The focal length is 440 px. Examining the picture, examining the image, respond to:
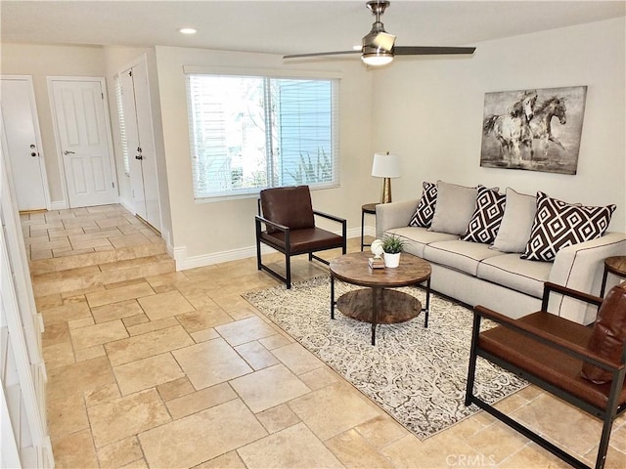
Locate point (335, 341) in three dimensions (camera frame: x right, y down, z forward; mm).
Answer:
(170, 792, 3258)

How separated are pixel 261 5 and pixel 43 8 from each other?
53.8 inches

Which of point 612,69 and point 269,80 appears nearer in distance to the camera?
point 612,69

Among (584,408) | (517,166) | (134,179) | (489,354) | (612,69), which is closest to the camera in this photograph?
(584,408)

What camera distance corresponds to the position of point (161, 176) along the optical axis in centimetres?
479

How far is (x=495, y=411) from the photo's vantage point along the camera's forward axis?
2365mm

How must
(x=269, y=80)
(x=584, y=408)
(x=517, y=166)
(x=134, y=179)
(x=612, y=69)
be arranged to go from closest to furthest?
(x=584, y=408) < (x=612, y=69) < (x=517, y=166) < (x=269, y=80) < (x=134, y=179)

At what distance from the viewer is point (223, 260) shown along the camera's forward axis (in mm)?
5121

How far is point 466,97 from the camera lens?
15.0 ft

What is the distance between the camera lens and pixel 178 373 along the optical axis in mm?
2898

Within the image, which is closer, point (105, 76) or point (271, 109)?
point (271, 109)

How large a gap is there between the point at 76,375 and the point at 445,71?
4.41 m

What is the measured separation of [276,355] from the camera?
3105 mm

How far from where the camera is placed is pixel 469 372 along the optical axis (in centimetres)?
247

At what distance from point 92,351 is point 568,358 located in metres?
3.05

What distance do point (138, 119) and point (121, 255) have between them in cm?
172

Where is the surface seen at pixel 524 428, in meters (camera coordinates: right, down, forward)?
(1.08, 0.99, 2.24)

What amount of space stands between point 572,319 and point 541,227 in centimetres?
77

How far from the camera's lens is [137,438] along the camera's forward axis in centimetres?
232

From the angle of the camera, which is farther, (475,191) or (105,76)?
(105,76)

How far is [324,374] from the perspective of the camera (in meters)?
2.86

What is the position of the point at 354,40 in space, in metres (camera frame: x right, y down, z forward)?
(0.38, -1.78, 4.05)

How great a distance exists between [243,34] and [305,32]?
54 cm
